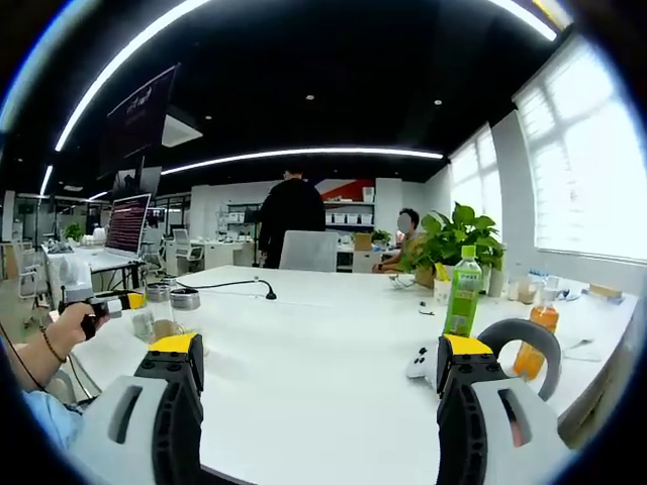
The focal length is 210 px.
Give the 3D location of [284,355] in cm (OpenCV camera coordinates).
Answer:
(-7.0, 21.3, 35.5)

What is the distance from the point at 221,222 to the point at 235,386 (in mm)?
5748

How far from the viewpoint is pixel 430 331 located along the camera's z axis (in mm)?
440

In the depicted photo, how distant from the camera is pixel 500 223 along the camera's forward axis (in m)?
2.08

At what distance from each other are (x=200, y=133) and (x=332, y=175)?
11.648 feet

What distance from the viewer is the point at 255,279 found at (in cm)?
101.8

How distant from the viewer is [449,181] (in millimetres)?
3719

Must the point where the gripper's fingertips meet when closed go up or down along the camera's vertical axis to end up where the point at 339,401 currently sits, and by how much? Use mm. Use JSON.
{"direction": "down", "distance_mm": 164}

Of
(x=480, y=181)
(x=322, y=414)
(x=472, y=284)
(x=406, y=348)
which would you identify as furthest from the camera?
(x=480, y=181)

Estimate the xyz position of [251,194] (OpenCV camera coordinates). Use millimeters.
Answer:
(-1894, -1272, 5416)

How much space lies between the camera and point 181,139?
2762 millimetres

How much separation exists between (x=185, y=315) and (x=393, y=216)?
17.660ft

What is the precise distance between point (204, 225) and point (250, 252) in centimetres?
200.9

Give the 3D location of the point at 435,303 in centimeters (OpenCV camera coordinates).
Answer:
(38.9, 21.3, 63.7)

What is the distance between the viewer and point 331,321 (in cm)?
53.1

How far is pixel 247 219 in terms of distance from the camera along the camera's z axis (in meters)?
4.15

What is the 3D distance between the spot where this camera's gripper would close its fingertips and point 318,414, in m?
0.18

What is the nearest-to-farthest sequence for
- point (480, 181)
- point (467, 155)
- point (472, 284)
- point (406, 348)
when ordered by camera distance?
point (472, 284) < point (406, 348) < point (480, 181) < point (467, 155)

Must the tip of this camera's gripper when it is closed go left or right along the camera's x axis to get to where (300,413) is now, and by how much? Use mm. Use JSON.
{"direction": "left", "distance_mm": 38}

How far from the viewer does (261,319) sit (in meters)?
0.52

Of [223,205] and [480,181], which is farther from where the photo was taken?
[223,205]

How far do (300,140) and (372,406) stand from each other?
163.21 inches

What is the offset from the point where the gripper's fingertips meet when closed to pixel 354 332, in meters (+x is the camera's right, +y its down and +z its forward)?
(0.065, 0.157, 0.334)

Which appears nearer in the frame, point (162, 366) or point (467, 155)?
point (162, 366)

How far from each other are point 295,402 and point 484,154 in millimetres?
3598

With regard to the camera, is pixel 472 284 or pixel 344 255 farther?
pixel 344 255

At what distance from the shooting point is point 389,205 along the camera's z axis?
17.181 ft
